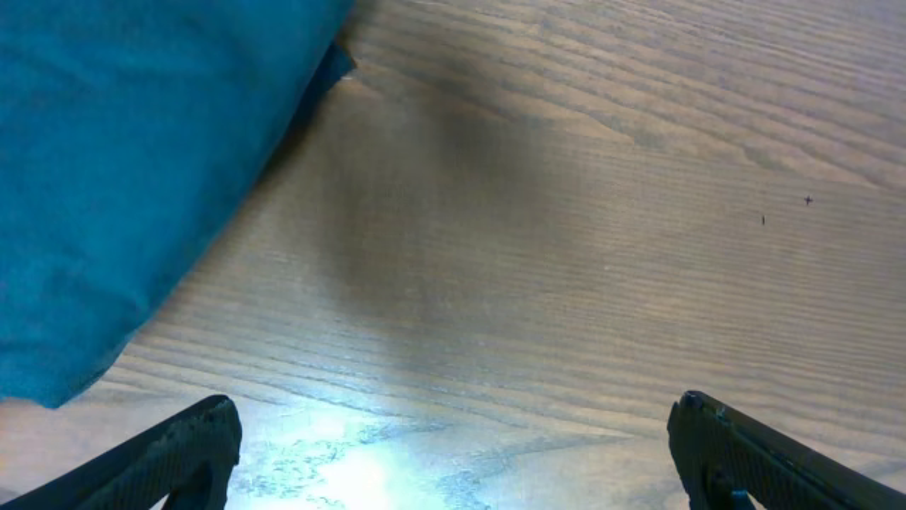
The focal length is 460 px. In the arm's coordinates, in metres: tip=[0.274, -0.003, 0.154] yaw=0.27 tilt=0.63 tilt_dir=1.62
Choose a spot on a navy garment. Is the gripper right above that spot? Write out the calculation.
Navy garment: at (159, 87)
Where the gripper would land: (407, 362)
Offset right in the image ≈ -0.106 m
Offset up in the image ≈ 0.111 m
Image right, in the arm's axes = (cos(yaw), sin(yaw)) = (cos(0.27), sin(0.27)) = (0.964, 0.267)
Image up, in the arm's axes = (-sin(yaw), cos(yaw)) = (-0.267, 0.964)
Move = offset right × image right + offset up × image up = -0.106 × (0.964, 0.267) + 0.111 × (-0.267, 0.964) = (-0.132, 0.079) m
Target = tip + move = (0.274, -0.003) + (-0.132, 0.079) = (0.142, 0.076) m
Length of the move = √((-0.132)² + 0.079²) = 0.154 m
Lined up (within 0.02 m)? 0.154 ≥ 0.02, so no
